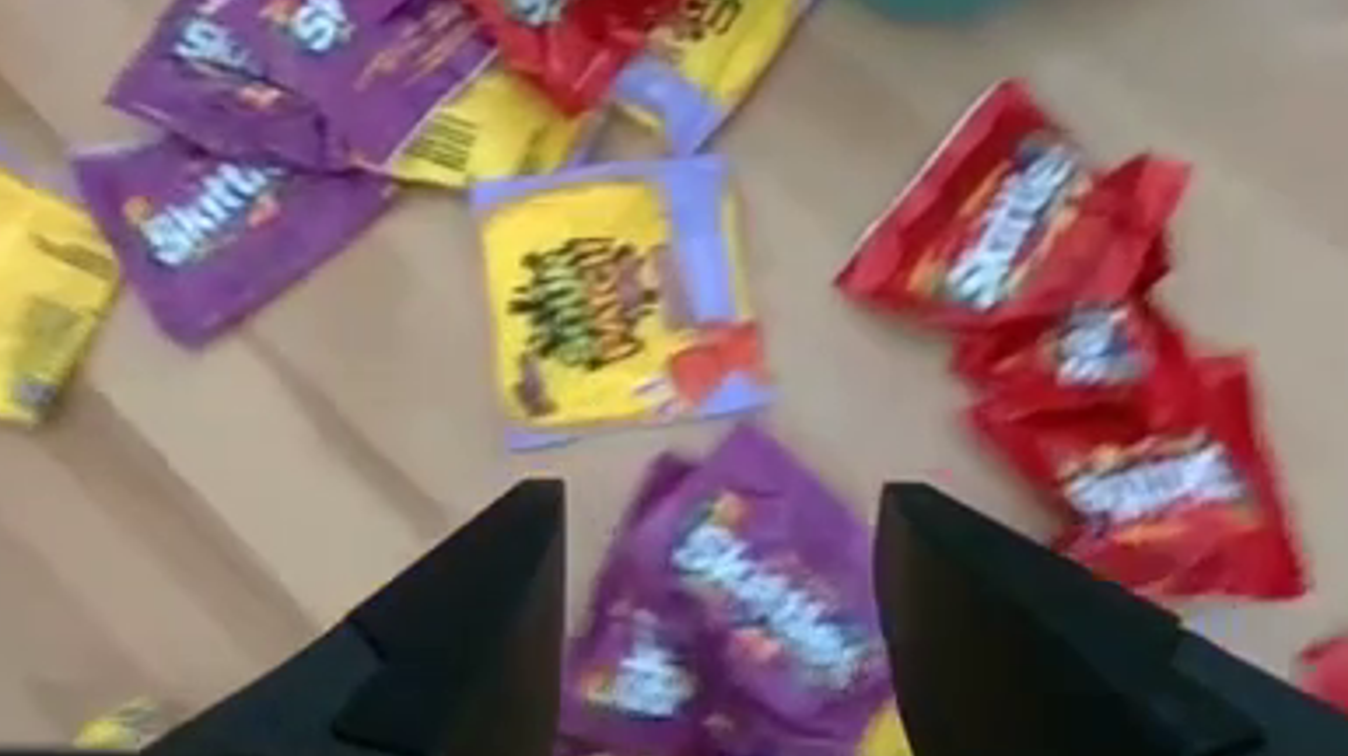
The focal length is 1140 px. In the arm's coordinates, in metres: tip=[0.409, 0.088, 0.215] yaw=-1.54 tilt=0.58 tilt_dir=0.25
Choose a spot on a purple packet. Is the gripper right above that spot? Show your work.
Purple packet: pixel (765, 575)
Going straight down, the gripper lands at: (759, 542)
Error right in the image ≈ 0.002 m
Error up in the image ≈ -0.009 m
Image right, in the arm's axes = (cos(yaw), sin(yaw)) = (cos(-1.54), sin(-1.54)) = (0.031, -1.000)
Image up, in the arm's axes = (-sin(yaw), cos(yaw)) = (1.000, 0.031)
Move = error right × image right + error up × image up = 0.002 × (0.031, -1.000) + (-0.009) × (1.000, 0.031) = (-0.009, -0.002) m
New position = tip + move = (0.409, 0.088) + (-0.009, -0.002) = (0.400, 0.086) m
Length of the move = √((-0.009)² + (-0.002)²) = 0.009 m
Lined up (within 0.02 m)? 0.009 < 0.02, so yes
